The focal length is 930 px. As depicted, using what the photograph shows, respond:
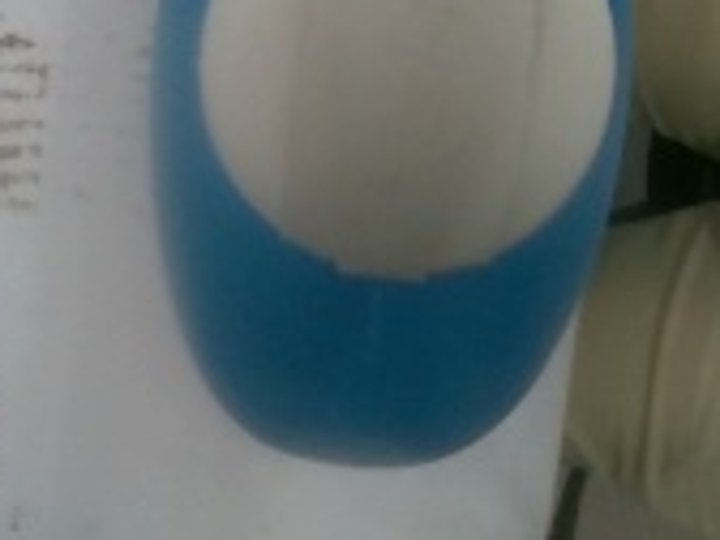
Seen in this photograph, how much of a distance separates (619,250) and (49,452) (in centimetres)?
34.0

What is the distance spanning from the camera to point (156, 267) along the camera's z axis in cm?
38.2

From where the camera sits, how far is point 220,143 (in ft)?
0.295

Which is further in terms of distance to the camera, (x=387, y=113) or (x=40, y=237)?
(x=40, y=237)

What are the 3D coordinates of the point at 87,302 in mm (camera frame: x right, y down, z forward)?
(-114, 13, 384)

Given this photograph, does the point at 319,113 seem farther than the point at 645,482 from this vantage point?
No

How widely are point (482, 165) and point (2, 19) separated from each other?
0.338 meters

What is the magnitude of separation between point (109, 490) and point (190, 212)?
0.325 meters

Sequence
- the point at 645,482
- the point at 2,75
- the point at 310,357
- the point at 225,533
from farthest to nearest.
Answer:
the point at 645,482 → the point at 225,533 → the point at 2,75 → the point at 310,357

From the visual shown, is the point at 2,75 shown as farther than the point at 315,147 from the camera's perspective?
Yes

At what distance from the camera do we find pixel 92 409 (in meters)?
0.390

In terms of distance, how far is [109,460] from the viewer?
39.3cm

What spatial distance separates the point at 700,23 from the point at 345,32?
46.8 cm

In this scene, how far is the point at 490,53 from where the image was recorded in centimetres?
8.2

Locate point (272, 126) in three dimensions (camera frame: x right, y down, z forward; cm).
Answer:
(-0.8, -1.3, 8.6)

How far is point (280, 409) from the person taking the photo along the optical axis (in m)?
0.111

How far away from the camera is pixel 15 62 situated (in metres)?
0.372

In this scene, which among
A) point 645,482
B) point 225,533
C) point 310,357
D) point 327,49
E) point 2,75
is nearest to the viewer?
point 327,49

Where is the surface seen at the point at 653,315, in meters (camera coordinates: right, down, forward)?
(0.160, 0.024, 0.524)

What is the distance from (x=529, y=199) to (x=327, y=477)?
31.9cm

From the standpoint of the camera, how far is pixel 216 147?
0.296 feet

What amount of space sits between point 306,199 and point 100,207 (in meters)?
0.310

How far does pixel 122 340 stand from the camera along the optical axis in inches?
15.22
